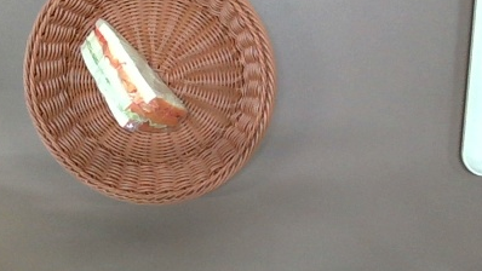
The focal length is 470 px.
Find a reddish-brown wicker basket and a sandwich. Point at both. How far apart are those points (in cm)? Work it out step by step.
Reddish-brown wicker basket: pixel (193, 24), depth ≈ 56.8 cm
Sandwich: pixel (141, 103), depth ≈ 47.5 cm
Difference in the image plane ≈ 11.2 cm
Depth difference = 56.8 − 47.5 = 9.3 cm
Straight-line distance = √(difference in the image plane² + depth difference²) = √(11.2² + 9.3²) = 14.6 cm
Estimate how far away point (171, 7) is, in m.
0.565
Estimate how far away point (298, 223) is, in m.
0.638
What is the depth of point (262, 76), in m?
0.549
